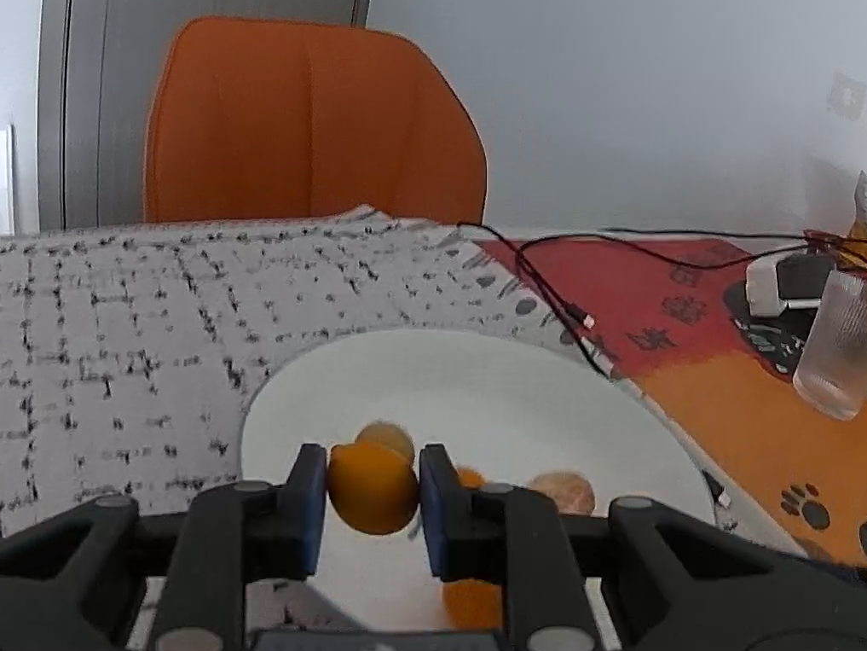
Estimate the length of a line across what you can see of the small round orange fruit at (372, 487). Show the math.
True size: about 2.0 cm
Edge pixels: (372, 443), (372, 534)
Apparent size = 534 - 443 = 91 px
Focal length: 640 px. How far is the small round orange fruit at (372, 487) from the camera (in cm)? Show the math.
Distance = focal length * true size / apparent size = 640 * 2.0 / 91 = 14.1 cm
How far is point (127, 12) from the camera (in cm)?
138.0
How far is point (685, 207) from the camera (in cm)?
88.7
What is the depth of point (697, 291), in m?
0.594
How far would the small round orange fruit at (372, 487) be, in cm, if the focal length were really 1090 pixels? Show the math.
Distance = focal length * true size / apparent size = 1090 * 2.0 / 91 = 24.0 cm
